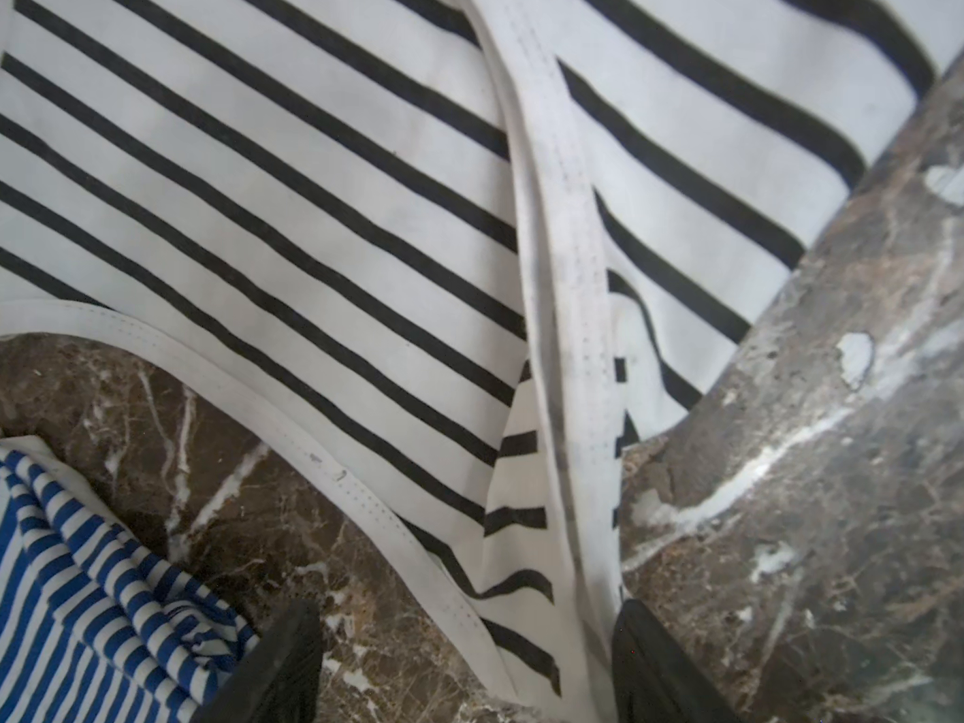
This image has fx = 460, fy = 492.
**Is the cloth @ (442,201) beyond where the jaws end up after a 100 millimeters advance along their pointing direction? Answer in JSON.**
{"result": false}

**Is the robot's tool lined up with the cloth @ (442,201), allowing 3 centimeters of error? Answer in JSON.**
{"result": false}

